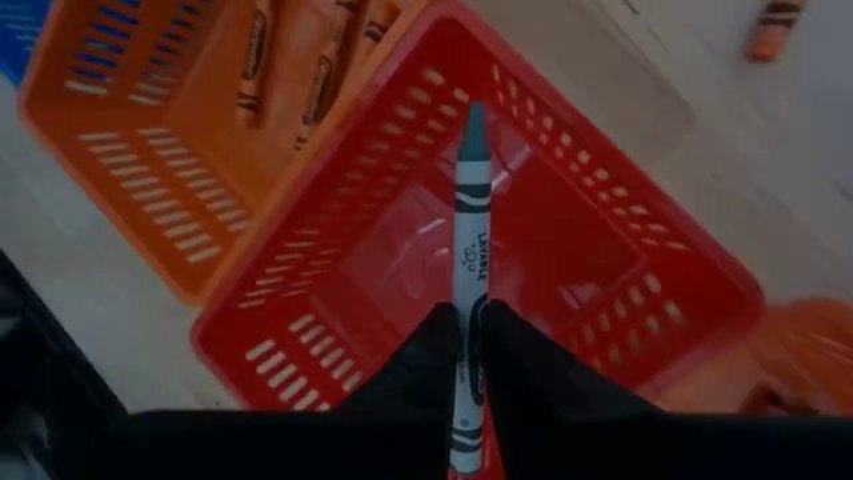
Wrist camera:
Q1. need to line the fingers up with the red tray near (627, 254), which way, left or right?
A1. right

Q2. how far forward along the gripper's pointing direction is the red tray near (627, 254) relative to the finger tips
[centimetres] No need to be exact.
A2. approx. 5 centimetres

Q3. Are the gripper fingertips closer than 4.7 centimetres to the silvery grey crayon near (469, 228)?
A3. yes

